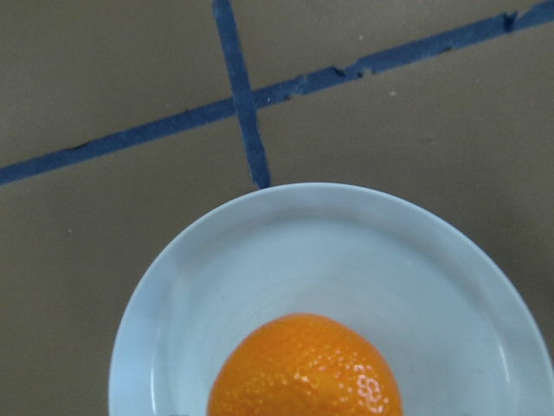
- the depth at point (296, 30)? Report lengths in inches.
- 7.9 in.
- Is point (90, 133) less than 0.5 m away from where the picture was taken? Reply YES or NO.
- YES.
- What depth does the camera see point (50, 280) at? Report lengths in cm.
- 21.7 cm.
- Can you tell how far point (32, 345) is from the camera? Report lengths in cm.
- 21.6 cm.
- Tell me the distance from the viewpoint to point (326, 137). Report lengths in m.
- 0.193 m.
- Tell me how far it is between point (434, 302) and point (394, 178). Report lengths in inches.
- 2.3 in.
